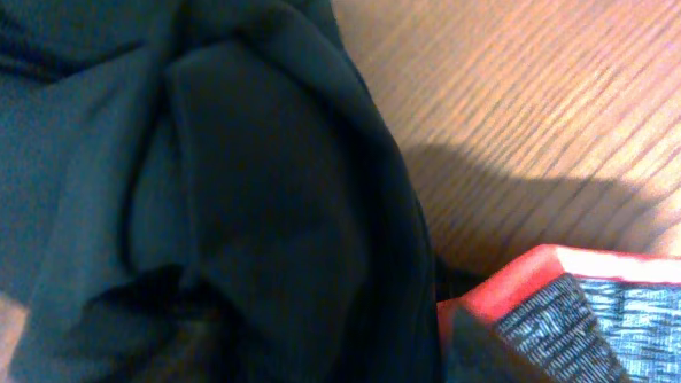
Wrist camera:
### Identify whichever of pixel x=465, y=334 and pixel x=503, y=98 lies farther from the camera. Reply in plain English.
I think pixel x=503, y=98.

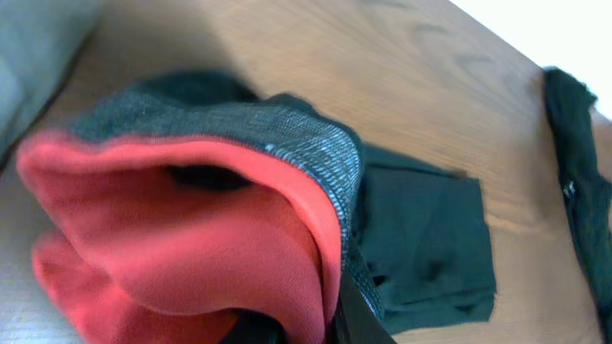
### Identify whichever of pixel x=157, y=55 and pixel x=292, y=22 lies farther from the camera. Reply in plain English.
I think pixel x=292, y=22.

